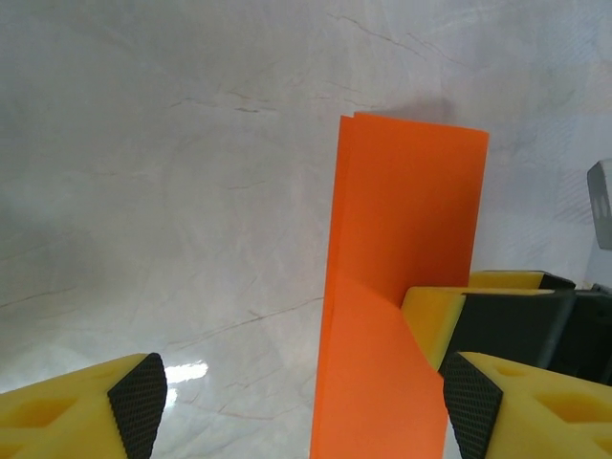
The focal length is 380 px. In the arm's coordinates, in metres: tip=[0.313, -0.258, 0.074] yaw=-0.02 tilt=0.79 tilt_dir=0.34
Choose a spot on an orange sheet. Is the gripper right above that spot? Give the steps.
Orange sheet: at (406, 191)
Going straight down, the gripper lands at: (196, 308)
Offset right in the picture ≈ 0.105 m
Offset up in the picture ≈ 0.034 m
Picture right, in the arm's axes = (cos(yaw), sin(yaw)) = (cos(-0.02), sin(-0.02)) = (1.000, -0.020)
Picture up, in the arm's axes = (-sin(yaw), cos(yaw)) = (0.020, 1.000)
Move = offset right × picture right + offset up × picture up = 0.105 × (1.000, -0.020) + 0.034 × (0.020, 1.000) = (0.106, 0.032) m
New position = tip + move = (0.313, -0.258) + (0.106, 0.032) = (0.419, -0.226) m
Distance to move = √(0.106² + 0.032²) = 0.111 m
Lined up (within 0.02 m)? 0.111 ≥ 0.02, so no
